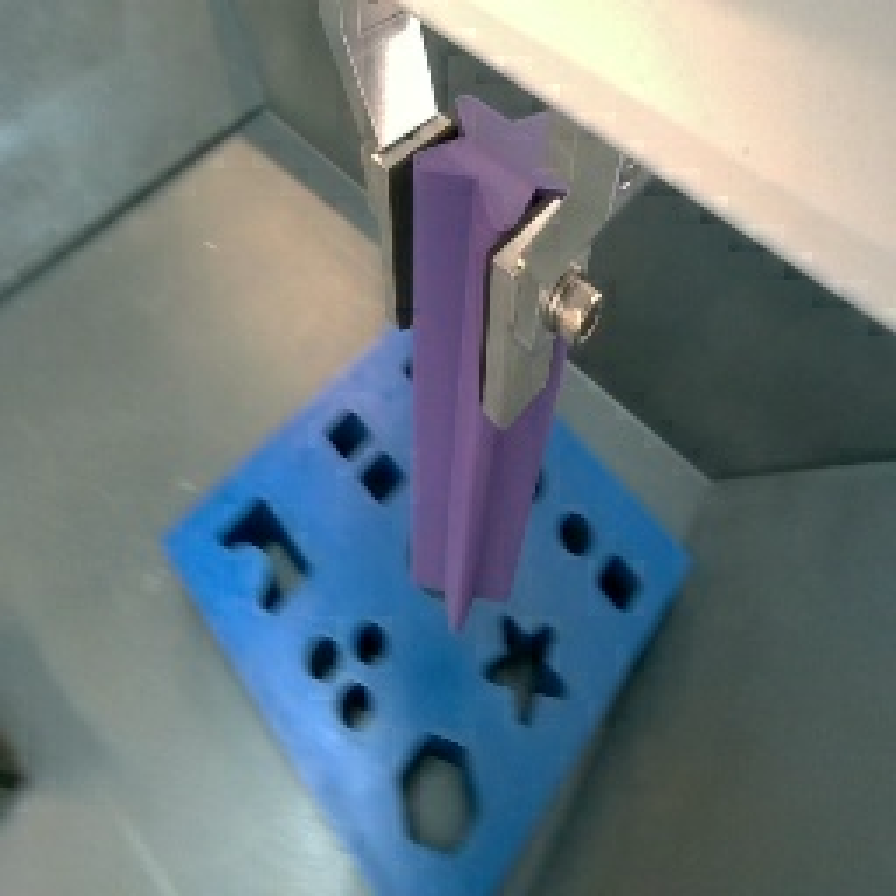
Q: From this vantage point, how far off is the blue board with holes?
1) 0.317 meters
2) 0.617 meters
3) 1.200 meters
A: 1)
